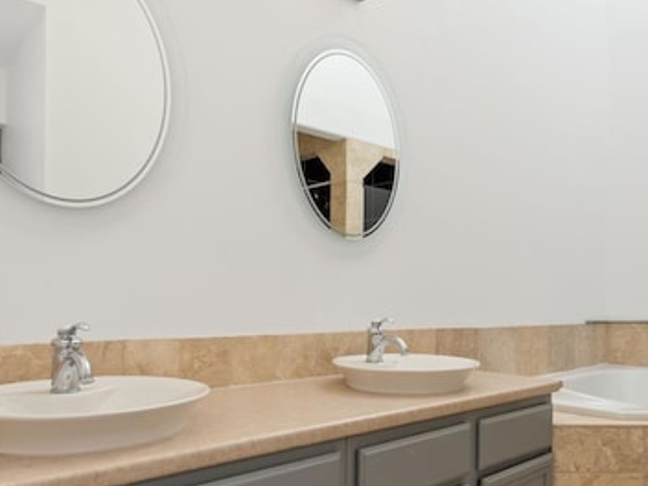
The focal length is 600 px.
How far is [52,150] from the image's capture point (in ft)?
4.90

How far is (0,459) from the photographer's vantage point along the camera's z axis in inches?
39.6

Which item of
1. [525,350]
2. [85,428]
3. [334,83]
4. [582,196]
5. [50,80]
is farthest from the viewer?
[582,196]

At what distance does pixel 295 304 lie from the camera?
1.94m

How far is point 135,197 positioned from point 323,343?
75 centimetres

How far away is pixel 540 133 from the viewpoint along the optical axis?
3043 mm

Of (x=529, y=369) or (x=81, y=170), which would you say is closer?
(x=81, y=170)

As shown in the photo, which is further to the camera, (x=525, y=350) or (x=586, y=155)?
(x=586, y=155)

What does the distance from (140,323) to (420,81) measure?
1.51m

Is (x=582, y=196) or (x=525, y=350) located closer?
(x=525, y=350)

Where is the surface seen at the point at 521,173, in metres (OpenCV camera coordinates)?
(0.97, -0.33, 2.90)

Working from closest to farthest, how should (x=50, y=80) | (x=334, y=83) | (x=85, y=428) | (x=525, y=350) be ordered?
(x=85, y=428) < (x=50, y=80) < (x=334, y=83) < (x=525, y=350)

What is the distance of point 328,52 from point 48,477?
5.33 ft

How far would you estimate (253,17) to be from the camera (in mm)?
1928

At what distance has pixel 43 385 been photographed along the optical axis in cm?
128

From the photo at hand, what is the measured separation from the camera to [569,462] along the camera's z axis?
6.51 feet

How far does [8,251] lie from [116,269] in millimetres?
246

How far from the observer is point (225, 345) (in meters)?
1.73

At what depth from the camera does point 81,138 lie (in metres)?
1.54

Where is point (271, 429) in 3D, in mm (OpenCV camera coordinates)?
(-107, 389, 1218)

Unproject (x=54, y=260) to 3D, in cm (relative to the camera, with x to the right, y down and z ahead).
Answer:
(-63, 5, 147)

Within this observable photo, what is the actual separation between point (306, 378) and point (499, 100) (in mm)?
1689

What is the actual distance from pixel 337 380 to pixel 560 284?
1647 millimetres
